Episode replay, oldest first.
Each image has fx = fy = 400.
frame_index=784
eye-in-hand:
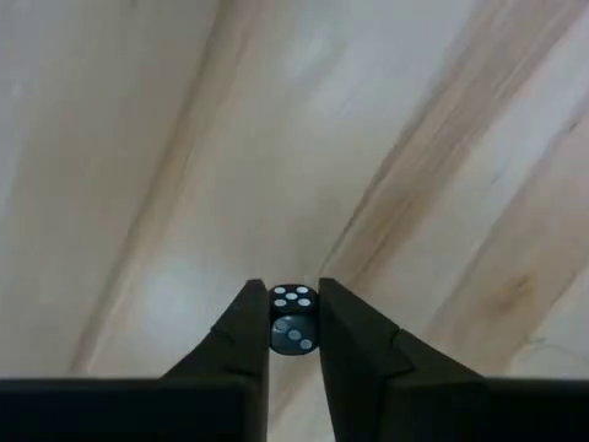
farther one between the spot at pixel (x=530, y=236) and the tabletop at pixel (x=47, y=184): spot at pixel (x=530, y=236)
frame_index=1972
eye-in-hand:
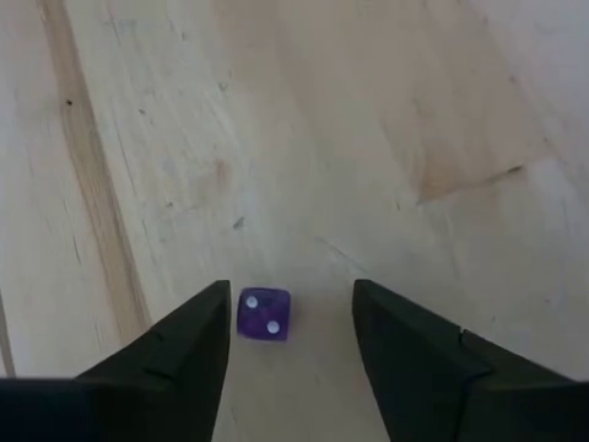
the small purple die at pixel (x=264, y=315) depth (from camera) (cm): 10.2
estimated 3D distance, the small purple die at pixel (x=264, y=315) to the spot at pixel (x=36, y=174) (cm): 9.2
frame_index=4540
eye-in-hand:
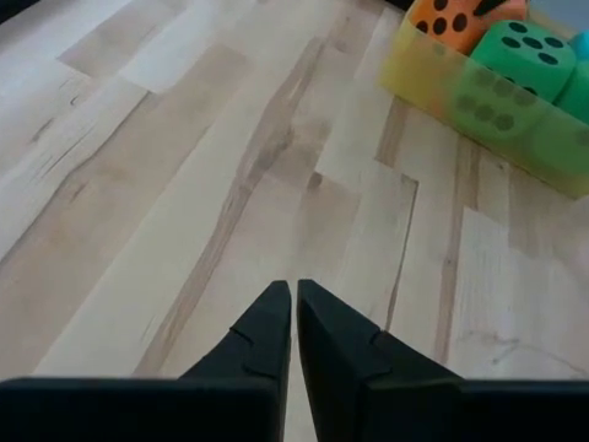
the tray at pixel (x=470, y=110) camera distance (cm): 38.7
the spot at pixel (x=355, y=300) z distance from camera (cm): 27.1
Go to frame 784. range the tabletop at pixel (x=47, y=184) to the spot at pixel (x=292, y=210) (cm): 6.6
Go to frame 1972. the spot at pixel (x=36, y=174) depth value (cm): 12.6
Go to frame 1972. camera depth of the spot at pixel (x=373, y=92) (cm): 13.4
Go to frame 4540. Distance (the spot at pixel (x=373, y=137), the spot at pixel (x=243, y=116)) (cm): 12.0
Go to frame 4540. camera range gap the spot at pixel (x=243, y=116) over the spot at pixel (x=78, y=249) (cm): 10.3
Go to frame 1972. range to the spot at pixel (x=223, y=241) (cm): 12.0
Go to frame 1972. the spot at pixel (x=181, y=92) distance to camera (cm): 13.4
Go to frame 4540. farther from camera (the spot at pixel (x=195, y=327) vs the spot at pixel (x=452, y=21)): spot at pixel (x=452, y=21)
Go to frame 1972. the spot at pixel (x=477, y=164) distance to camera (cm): 12.7
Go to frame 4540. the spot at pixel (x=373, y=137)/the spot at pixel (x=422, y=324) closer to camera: spot at pixel (x=422, y=324)
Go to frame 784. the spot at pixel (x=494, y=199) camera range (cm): 12.6
